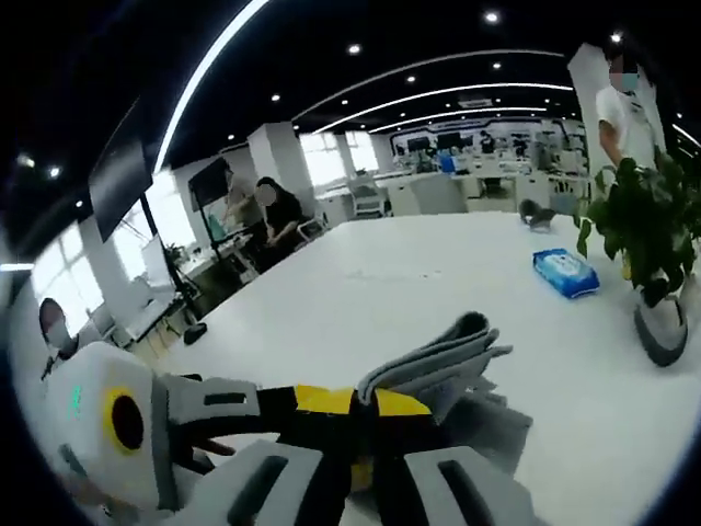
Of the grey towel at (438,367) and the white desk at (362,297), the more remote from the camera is the white desk.
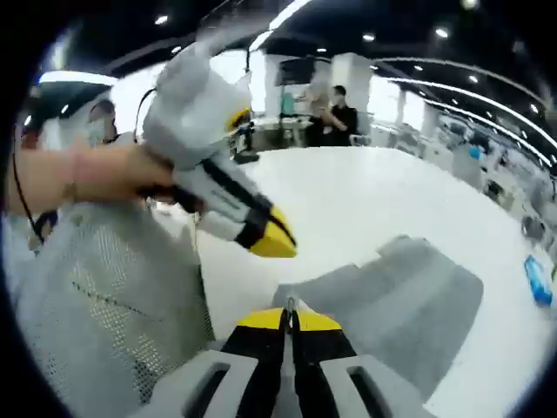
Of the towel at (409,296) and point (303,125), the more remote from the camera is point (303,125).
